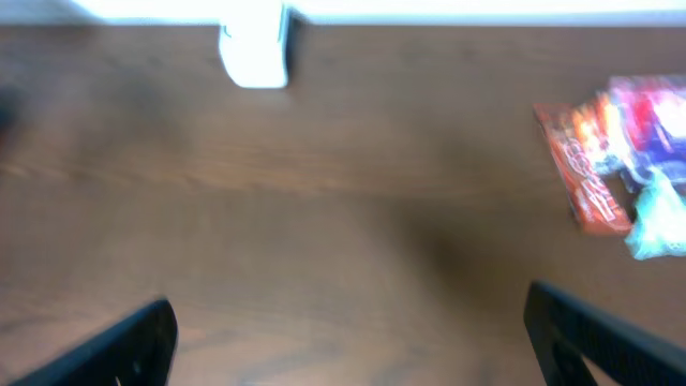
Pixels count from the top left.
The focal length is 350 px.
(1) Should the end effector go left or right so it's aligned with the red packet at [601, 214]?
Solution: right
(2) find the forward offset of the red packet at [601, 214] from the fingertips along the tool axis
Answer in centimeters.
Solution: 26.4
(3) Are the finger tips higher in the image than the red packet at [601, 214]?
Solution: no
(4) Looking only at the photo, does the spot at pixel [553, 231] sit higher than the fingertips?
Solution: yes
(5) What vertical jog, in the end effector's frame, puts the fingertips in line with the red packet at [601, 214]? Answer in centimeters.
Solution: down 10.9
